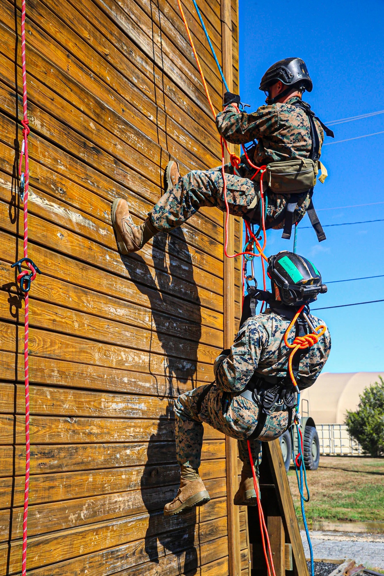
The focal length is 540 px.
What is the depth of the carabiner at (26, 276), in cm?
242.4
